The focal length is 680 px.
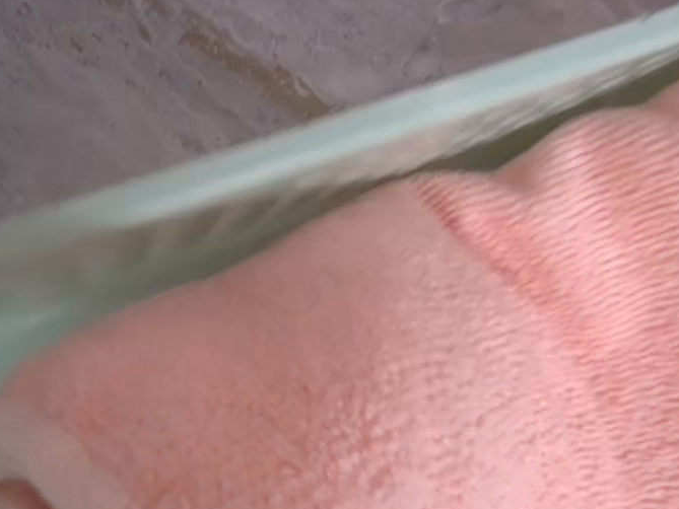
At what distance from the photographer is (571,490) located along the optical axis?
0.149 meters

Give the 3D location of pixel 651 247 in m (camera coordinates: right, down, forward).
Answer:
(0.070, 0.000, 0.161)

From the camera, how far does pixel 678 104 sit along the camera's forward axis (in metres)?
0.165

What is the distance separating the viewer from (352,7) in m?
0.231

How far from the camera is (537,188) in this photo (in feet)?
0.502

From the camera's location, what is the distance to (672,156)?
16.0 centimetres

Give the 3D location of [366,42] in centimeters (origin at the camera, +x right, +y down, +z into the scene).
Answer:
(0.8, -6.2, 23.1)

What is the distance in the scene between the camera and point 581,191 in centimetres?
15.5

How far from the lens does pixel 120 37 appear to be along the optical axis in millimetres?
204

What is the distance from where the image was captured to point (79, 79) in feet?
0.652

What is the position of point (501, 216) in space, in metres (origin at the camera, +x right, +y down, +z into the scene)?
(0.034, -0.006, 0.149)

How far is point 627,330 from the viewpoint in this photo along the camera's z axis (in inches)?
6.30
